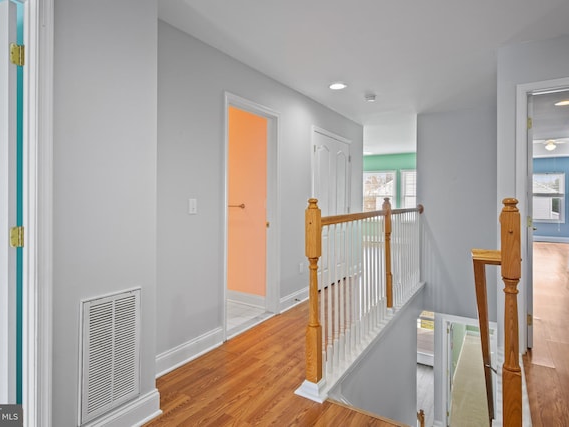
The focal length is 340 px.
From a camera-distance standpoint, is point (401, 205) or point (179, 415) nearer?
point (179, 415)

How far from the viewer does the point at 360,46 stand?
2849mm

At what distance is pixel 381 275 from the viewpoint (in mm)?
3302

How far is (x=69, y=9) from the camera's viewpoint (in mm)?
1521

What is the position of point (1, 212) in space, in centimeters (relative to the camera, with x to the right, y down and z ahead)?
(-123, 0, 143)

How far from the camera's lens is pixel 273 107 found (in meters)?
3.56

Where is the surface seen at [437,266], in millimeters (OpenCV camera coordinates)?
(2178, 756, 4934)

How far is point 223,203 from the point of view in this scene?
114 inches

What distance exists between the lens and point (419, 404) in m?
6.38

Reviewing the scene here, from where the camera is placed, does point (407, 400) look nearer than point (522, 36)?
No

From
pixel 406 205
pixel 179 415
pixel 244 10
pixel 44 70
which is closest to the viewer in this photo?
pixel 44 70

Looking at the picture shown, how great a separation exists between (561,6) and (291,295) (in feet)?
10.8

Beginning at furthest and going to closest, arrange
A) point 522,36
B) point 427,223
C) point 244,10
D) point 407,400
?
point 427,223 → point 407,400 → point 522,36 → point 244,10

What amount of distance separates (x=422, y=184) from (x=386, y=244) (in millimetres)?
2096

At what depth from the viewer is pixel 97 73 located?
1643mm

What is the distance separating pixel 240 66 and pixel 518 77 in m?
2.36

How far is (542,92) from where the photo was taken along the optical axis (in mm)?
2838

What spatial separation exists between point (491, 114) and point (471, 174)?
0.82m

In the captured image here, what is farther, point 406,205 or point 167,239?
point 406,205

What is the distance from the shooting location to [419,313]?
475 centimetres

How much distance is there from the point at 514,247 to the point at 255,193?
2.87 metres

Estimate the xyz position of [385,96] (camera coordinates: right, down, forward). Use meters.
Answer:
(1.24, -1.44, 4.23)

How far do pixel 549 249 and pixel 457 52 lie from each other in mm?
6936
